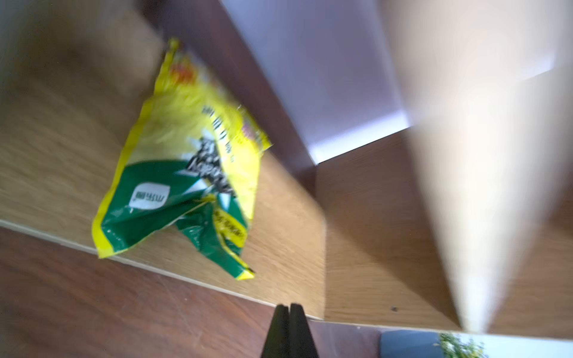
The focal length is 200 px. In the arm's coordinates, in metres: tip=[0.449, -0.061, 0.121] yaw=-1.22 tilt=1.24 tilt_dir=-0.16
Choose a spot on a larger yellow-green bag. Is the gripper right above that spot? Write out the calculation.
Larger yellow-green bag: at (186, 178)
Where the gripper would land: (175, 305)
Error right in the picture: about -0.041 m, ignoring height (the point only appears right of the landing spot because of the viewpoint)
Error up in the picture: about 0.059 m
Picture right, in the arm's axes = (cos(yaw), sin(yaw)) = (cos(-1.22), sin(-1.22)) = (0.344, -0.939)
Picture up, in the arm's axes = (-sin(yaw), cos(yaw)) = (0.939, 0.344)
Move = error right * picture right + error up * picture up = -0.041 * (0.344, -0.939) + 0.059 * (0.939, 0.344) = (0.041, 0.059) m
Target = tip + move = (0.449, -0.061) + (0.041, 0.059) = (0.490, -0.002) m
Length of the move = sqrt(0.041^2 + 0.059^2) = 0.072 m
Lined up (within 0.02 m)? 0.072 >= 0.02, so no
